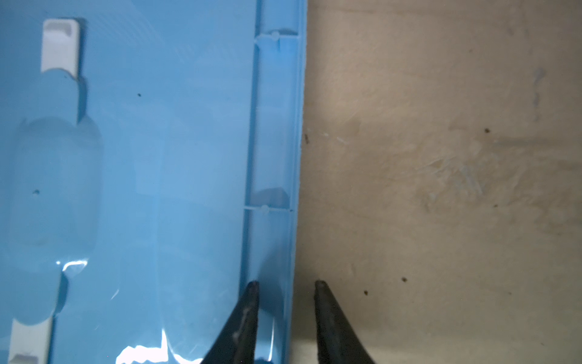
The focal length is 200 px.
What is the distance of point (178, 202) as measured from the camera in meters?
0.10

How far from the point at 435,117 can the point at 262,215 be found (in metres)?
0.10

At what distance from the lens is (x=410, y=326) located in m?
0.10

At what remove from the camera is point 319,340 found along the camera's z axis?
0.09m

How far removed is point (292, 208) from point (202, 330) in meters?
0.07

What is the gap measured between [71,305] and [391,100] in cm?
18.1

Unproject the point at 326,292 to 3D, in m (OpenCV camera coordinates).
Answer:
(0.016, 0.044, 0.084)

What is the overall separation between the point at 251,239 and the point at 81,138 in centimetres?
9.7

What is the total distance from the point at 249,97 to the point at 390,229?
0.09 m

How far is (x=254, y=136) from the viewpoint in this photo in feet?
0.32

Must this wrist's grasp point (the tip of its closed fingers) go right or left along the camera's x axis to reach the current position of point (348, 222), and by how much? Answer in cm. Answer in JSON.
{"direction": "right", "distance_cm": 3.0}

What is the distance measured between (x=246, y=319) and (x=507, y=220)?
124 mm

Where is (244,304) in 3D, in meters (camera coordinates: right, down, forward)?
(-0.017, 0.045, 0.078)

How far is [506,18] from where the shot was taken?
0.10 metres

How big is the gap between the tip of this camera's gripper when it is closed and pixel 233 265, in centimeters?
2.7

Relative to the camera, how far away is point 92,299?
0.10 m

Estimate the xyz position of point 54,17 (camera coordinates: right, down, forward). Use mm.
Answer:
(-122, -79, 107)

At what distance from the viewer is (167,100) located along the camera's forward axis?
0.10 meters

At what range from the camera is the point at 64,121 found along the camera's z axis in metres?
0.10

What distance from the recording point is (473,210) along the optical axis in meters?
0.10

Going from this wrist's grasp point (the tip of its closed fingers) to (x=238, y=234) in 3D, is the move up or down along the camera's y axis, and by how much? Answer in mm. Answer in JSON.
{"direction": "up", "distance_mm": 27}

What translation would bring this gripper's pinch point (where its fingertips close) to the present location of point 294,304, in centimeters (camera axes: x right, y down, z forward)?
(0.4, 0.6, 0.4)
